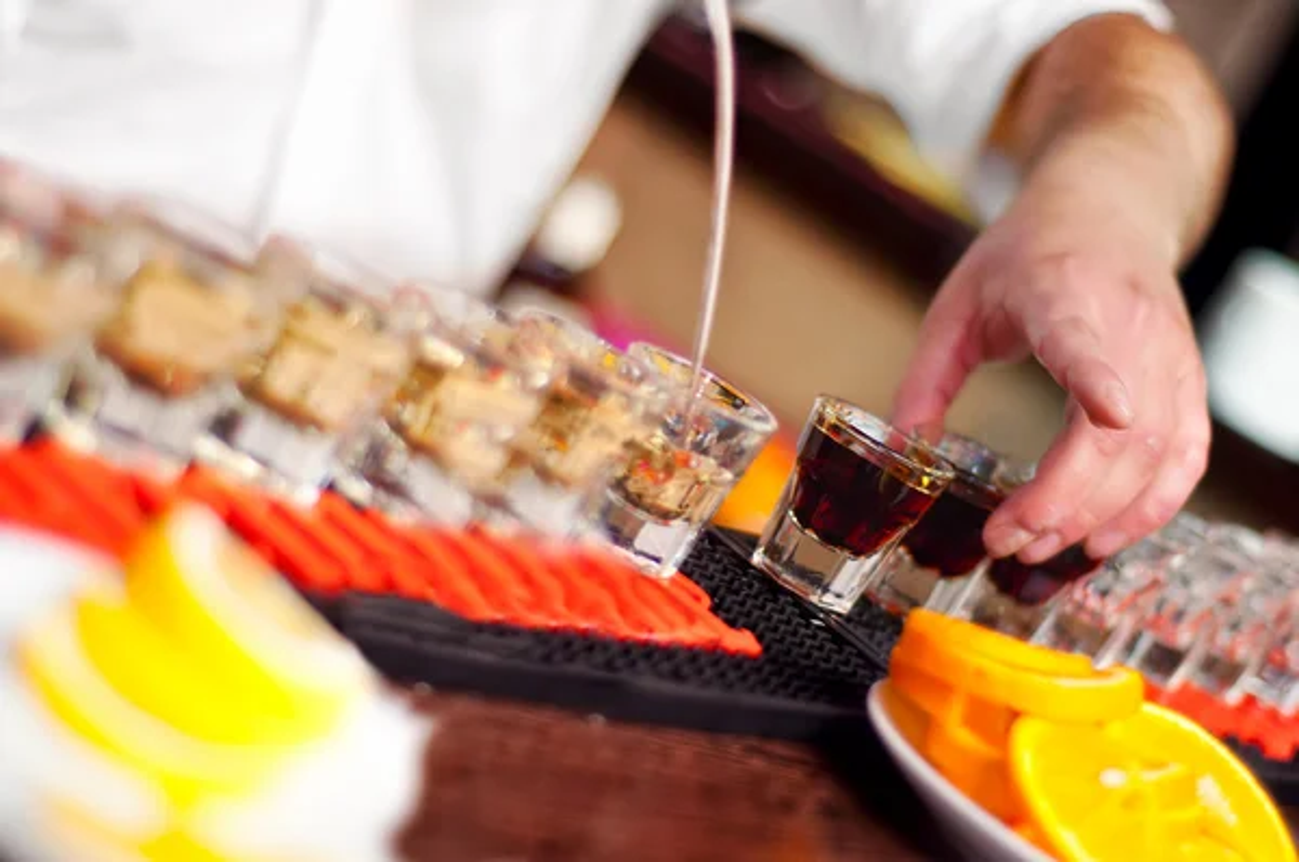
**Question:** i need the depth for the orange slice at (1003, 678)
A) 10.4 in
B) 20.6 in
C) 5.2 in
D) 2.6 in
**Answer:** B

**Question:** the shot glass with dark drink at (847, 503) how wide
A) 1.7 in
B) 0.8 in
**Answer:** A

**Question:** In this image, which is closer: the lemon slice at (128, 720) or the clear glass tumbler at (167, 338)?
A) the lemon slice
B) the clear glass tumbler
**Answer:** A

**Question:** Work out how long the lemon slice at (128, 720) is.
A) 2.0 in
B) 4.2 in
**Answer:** A

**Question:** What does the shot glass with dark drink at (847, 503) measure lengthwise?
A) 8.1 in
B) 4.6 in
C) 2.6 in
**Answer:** C

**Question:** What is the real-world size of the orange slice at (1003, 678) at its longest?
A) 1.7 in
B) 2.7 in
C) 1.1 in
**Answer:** B

